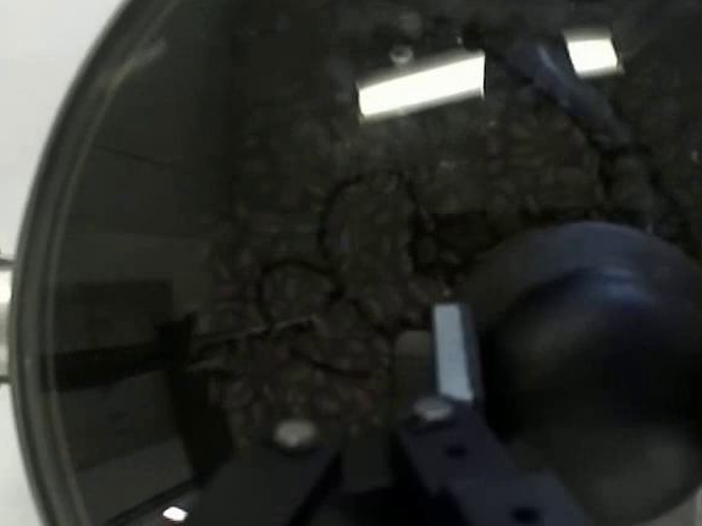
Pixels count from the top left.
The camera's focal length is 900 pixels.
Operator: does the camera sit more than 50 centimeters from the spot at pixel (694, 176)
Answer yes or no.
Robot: No
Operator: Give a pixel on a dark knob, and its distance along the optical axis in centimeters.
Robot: (598, 397), 15.4 centimeters
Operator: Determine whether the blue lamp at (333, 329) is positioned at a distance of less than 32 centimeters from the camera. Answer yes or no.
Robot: I don't see a blue lamp.
